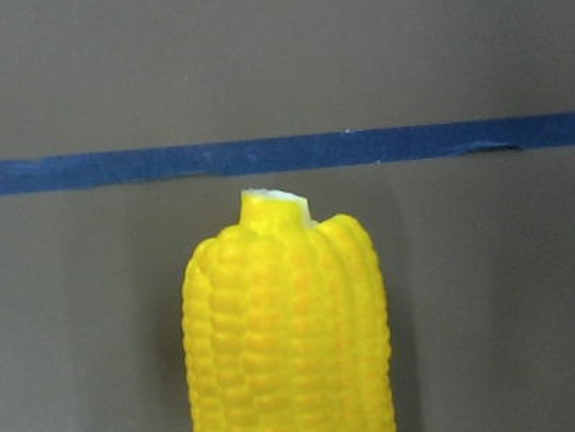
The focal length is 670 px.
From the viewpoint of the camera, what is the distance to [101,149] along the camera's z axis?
18.3 centimetres

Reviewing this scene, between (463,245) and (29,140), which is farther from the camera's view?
(463,245)

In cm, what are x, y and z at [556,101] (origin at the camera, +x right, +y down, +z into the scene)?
(7.9, -3.3, 20.8)

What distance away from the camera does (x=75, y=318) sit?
0.587 feet

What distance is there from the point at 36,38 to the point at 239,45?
5.6 cm

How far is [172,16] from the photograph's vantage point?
18.9 cm

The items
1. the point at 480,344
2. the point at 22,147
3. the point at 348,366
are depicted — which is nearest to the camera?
the point at 348,366

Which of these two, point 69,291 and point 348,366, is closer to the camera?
point 348,366

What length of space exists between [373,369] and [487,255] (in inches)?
2.49

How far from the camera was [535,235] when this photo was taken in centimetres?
20.4

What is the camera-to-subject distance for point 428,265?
0.650ft

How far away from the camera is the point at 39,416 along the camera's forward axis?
0.176 meters

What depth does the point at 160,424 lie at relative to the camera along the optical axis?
18.2cm

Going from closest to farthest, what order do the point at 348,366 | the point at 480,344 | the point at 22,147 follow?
1. the point at 348,366
2. the point at 22,147
3. the point at 480,344

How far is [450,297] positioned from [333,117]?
0.062 m

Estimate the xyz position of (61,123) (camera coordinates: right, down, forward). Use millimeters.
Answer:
(-62, -26, 181)

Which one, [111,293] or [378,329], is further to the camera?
[111,293]

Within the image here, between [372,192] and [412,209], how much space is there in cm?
1.3

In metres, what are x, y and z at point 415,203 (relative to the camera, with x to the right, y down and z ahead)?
(0.037, -0.003, 0.198)

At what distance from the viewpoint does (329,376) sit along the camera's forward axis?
0.150 m

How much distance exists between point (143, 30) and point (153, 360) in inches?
3.63

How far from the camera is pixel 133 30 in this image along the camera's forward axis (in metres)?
0.186

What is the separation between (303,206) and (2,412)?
0.100 meters
